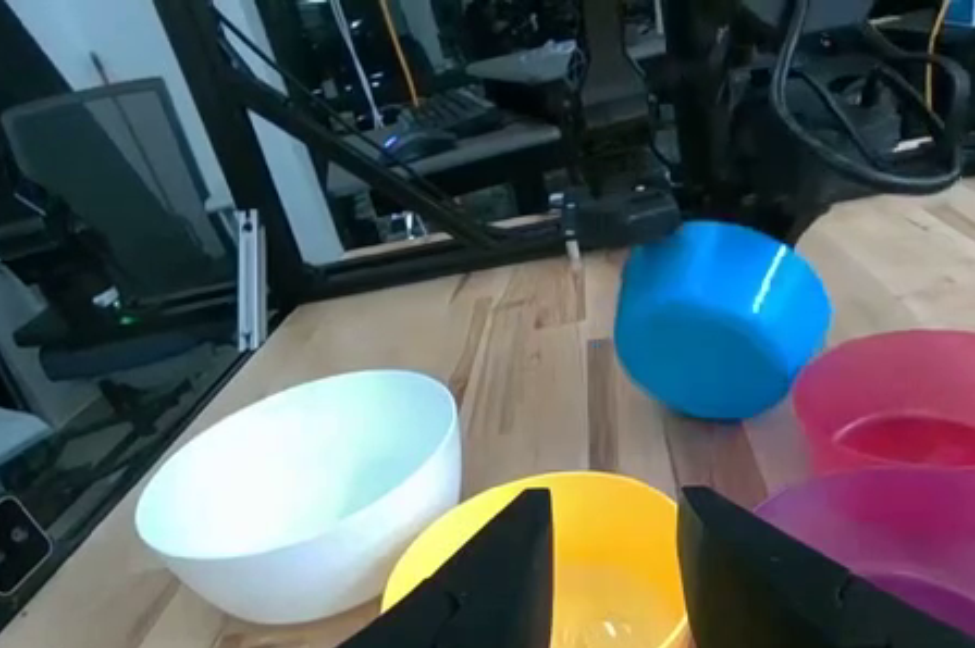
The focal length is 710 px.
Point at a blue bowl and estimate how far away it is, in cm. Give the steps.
Location: (725, 301)
Edges: (620, 289), (814, 353)
Apparent span = √((814 − 620)² + (353 − 289)²) = 204 px
True span ≈ 10.5 cm
Depth = focal length × true span / apparent span = 710 × 10.5 / 204 = 36.5 cm
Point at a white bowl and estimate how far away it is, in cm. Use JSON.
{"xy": [290, 501], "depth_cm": 39.7}
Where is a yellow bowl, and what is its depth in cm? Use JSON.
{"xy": [619, 638], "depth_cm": 27.6}
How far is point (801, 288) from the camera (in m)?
0.357
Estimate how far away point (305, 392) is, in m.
0.410
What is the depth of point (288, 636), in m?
0.321
